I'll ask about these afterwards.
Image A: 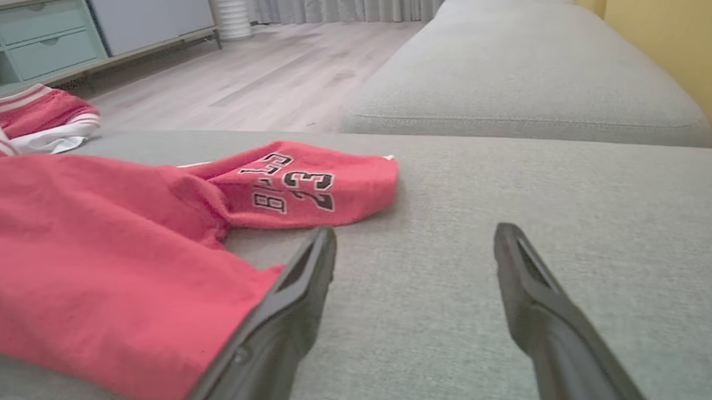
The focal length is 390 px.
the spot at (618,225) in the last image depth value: 0.23 m
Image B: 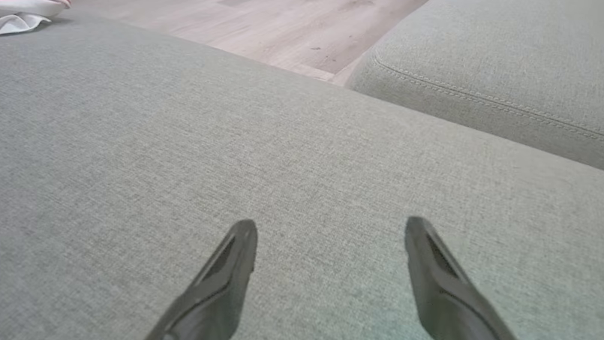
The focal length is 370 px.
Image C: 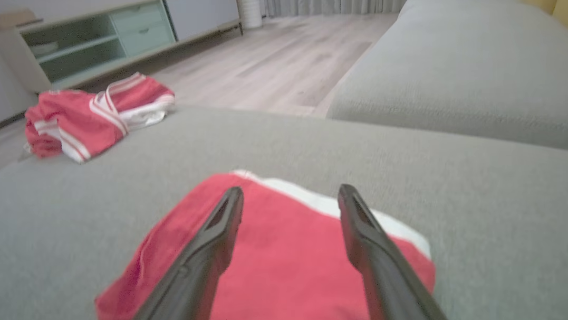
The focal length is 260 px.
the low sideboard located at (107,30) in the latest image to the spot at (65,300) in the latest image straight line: 2.19 m
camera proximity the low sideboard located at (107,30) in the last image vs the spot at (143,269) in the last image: the spot at (143,269) in the last image
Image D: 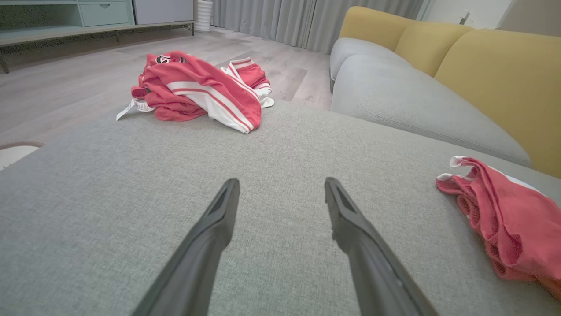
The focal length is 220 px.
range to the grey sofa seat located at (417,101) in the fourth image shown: 0.68 m
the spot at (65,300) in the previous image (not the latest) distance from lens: 0.19 m
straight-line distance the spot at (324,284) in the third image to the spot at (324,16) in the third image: 3.81 m
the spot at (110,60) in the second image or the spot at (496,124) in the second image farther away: the spot at (496,124) in the second image
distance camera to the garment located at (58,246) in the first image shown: 0.23 m
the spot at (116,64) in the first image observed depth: 2.70 m
